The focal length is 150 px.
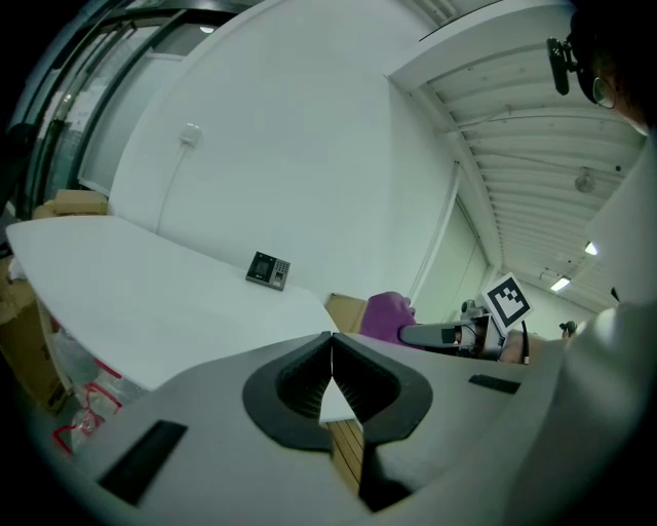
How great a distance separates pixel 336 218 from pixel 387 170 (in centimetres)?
54.2

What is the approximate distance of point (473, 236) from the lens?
224.7cm

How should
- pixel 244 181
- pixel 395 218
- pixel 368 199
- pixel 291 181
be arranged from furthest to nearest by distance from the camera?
pixel 395 218, pixel 368 199, pixel 291 181, pixel 244 181

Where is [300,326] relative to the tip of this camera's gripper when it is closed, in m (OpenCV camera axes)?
(-0.096, 0.137, 0.324)

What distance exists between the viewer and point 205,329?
0.831 ft

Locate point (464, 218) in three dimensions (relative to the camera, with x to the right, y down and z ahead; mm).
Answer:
(2102, -684, 1928)

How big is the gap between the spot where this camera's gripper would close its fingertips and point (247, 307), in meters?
0.390

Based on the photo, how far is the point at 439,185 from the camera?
4.144 ft

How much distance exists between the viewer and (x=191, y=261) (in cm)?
48.5

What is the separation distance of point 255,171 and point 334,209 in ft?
1.575

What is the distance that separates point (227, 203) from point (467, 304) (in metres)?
0.933

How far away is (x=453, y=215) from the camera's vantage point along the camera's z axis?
1746mm

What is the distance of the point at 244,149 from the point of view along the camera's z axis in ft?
2.014

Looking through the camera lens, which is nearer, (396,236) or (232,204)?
(232,204)

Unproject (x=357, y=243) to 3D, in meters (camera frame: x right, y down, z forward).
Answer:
(0.187, -0.121, 1.027)

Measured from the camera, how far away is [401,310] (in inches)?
8.81

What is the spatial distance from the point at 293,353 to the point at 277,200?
81.6cm

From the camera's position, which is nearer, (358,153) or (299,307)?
(299,307)

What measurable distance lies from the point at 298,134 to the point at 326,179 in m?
0.300

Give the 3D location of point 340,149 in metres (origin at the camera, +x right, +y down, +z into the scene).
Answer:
(0.061, -0.670, 0.803)

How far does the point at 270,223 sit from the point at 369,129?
2.926 feet

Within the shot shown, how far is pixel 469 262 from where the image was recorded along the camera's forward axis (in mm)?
2401

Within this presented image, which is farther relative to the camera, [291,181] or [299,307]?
[291,181]

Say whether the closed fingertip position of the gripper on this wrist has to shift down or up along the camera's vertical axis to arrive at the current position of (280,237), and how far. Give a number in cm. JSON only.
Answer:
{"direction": "up", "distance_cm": 18.4}

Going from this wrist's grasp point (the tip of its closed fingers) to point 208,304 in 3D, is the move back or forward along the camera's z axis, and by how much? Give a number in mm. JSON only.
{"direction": "forward", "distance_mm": 220}

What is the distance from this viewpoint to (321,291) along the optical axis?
3.308ft

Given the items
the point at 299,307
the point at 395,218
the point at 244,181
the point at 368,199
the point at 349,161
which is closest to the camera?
the point at 299,307
